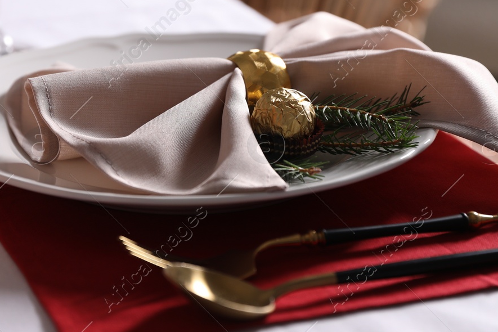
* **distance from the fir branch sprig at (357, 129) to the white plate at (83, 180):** 150mm.
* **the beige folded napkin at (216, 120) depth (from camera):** 623mm.
